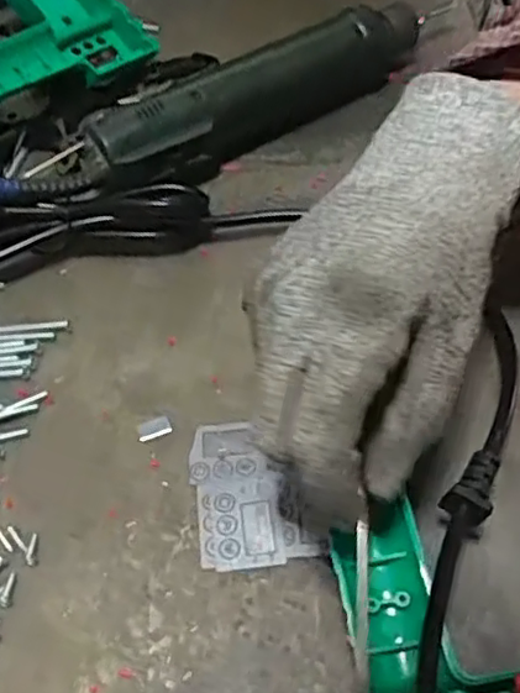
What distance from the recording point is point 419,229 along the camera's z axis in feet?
0.809

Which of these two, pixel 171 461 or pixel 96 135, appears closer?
pixel 171 461

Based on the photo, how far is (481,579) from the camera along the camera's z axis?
293 millimetres

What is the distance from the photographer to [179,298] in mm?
379

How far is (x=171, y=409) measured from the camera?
1.128 ft

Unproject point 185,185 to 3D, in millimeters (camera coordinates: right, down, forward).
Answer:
(-41, -84, 407)

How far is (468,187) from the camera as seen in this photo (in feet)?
0.858

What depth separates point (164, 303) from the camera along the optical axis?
1.236ft

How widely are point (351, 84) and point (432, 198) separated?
23.5cm

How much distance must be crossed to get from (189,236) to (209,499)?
14.7cm

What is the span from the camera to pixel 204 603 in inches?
11.42

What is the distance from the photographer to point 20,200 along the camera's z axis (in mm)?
375

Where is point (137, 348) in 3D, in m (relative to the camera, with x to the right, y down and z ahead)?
(-0.061, 0.003, 0.365)

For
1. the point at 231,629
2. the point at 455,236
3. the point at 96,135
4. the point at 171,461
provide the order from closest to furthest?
the point at 455,236, the point at 231,629, the point at 171,461, the point at 96,135

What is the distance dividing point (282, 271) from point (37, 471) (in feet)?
0.503

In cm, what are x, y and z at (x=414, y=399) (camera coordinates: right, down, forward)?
(5.1, 1.9, 24.5)

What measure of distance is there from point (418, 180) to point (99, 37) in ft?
1.044

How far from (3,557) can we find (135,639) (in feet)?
0.223

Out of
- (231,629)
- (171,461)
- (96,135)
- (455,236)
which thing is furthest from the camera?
(96,135)

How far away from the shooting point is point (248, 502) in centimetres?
31.1

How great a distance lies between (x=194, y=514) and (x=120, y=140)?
0.201m

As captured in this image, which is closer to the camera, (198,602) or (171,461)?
(198,602)
